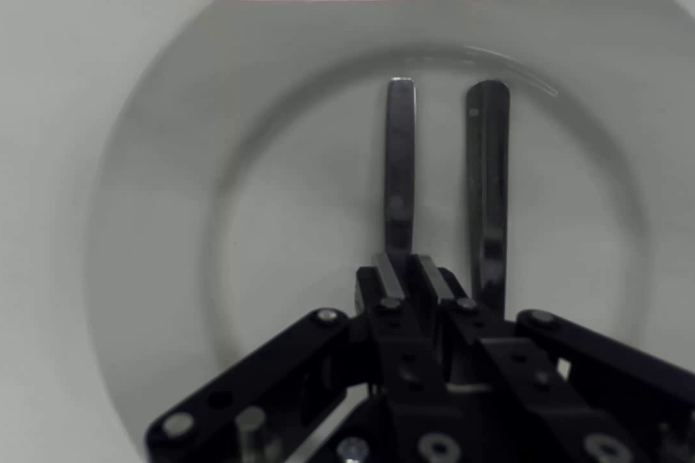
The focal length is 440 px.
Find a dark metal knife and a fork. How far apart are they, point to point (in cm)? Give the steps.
Dark metal knife: at (401, 148), depth ~ 17.6 cm
Fork: at (488, 155), depth ~ 17.5 cm
Difference across the image ~ 3.4 cm
Depth difference = 17.6 - 17.5 = 0.1 cm
Distance = sqrt(difference across the image**2 + depth difference**2) = sqrt(3.4**2 + 0.1**2) = 3.4 cm
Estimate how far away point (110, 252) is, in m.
0.179
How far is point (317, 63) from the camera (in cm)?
18.2
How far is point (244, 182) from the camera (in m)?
0.180
